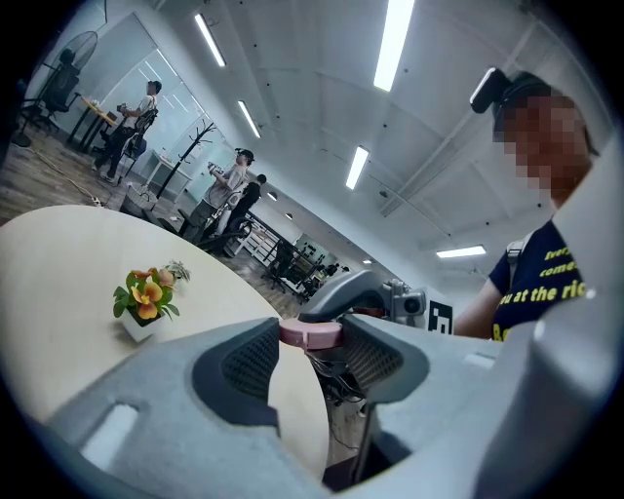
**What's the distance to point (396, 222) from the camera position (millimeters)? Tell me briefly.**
The distance between the lens and point (396, 222) is 4059 mm.

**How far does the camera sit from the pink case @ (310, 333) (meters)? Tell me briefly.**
In camera coordinates, the pink case @ (310, 333) has a depth of 0.088 m.

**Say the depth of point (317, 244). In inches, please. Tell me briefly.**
Seen from the camera, point (317, 244) lies at a depth of 195.8 in.

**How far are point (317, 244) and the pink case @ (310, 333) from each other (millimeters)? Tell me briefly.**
The estimated distance from the pink case @ (310, 333) to point (317, 244) is 4893 mm.

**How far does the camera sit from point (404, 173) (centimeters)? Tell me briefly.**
The camera sees point (404, 173) at a depth of 261.5 cm.

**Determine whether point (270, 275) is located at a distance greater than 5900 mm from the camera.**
No.

